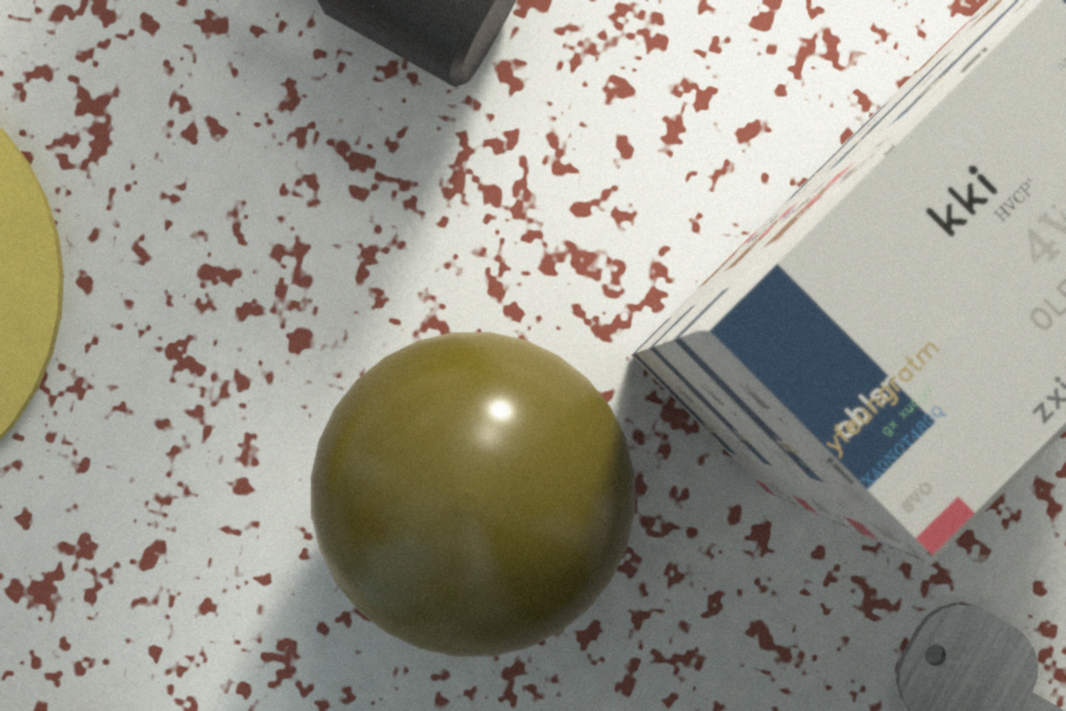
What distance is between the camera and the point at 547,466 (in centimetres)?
33.5

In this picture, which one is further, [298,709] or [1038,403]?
[298,709]

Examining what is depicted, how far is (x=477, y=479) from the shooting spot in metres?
0.332

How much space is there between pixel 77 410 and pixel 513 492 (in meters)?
0.100

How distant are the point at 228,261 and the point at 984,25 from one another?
15.9 centimetres

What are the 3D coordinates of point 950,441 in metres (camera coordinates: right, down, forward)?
(0.046, 0.009, 0.227)

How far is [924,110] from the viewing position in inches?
8.99

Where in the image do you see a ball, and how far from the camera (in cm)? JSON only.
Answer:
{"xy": [472, 494], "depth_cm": 33.1}

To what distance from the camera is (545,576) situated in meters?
0.337

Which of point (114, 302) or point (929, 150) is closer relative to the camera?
point (929, 150)

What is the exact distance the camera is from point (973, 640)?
383 mm

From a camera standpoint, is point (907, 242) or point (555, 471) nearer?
point (907, 242)

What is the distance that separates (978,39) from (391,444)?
0.400 feet

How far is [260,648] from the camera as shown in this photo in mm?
387

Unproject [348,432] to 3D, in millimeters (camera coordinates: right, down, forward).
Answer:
(-31, 13, 343)

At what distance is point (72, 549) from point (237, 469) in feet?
0.113

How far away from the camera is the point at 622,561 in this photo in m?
0.387

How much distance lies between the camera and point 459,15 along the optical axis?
1.156 ft
